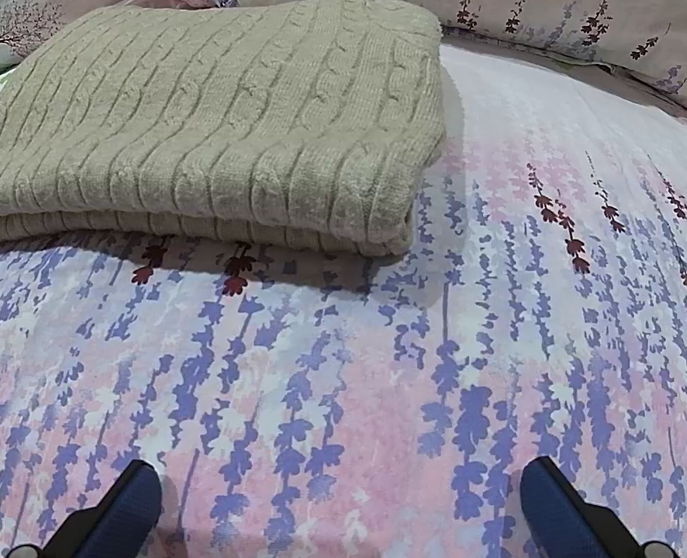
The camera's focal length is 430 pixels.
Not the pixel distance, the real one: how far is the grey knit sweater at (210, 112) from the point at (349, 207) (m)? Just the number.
0.076

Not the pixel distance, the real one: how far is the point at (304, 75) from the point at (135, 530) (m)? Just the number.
0.164

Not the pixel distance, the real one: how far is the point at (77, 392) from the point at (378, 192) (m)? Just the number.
0.113

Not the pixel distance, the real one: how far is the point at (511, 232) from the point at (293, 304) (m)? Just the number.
0.092

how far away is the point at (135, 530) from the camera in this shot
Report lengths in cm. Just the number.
8.1

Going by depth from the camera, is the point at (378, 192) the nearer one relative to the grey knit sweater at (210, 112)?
yes

